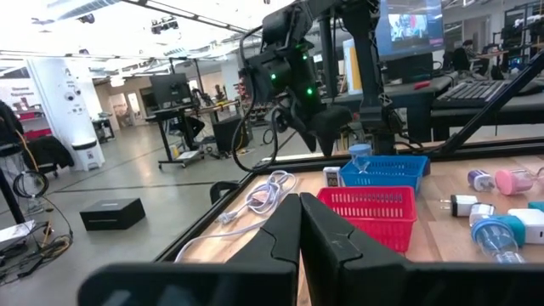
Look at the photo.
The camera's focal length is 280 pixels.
**Question:** What's the distance to the point at <1, 156> from the camera position in m? Return JSON.
**Answer:** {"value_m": 2.58}

**Question:** What's the distance to the point at <405, 73> from the camera position in m? Return JSON.
**Answer:** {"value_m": 1.15}

**Question:** What's the distance to the point at <275, 176> from the camera position in m? Return JSON.
**Answer:** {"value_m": 0.75}

**Question:** What's the distance to the point at <15, 251> from the camera position in m? Return JSON.
**Answer:** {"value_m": 2.49}

**Question:** What's the distance to the point at <204, 176> from the camera position in m? Return JSON.
**Answer:** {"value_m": 3.71}

